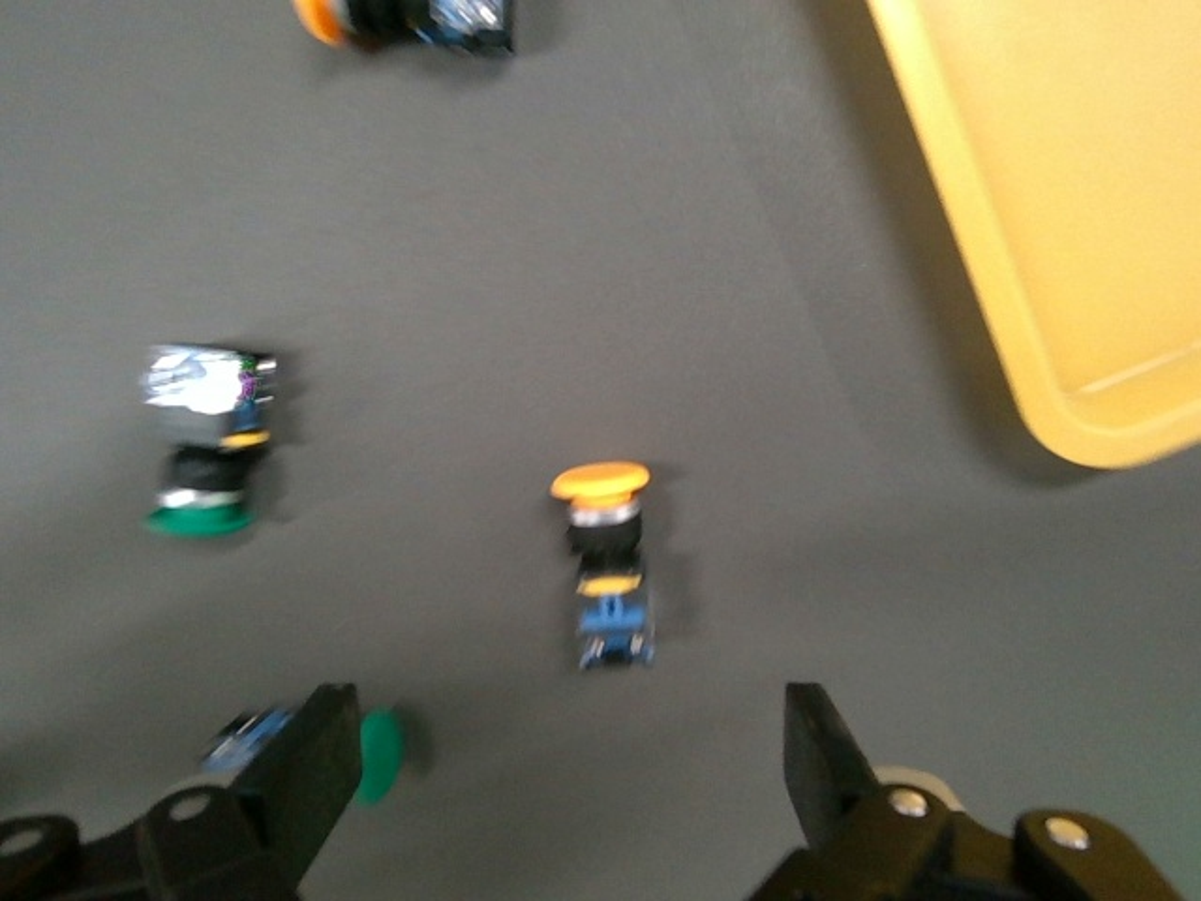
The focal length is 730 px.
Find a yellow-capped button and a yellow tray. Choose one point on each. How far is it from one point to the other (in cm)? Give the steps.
Yellow-capped button: pixel (597, 487), depth ≈ 28.4 cm
Yellow tray: pixel (1057, 107), depth ≈ 27.9 cm
Gap in the image plane ≈ 23.1 cm
Depth gap = 28.4 - 27.9 = 0.5 cm
Straight-line distance = √(gap in the image plane² + depth gap²) = √(23.1² + 0.5²) = 23.1 cm
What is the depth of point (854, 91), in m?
0.284
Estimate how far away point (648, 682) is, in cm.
33.6
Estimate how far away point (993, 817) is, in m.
0.337
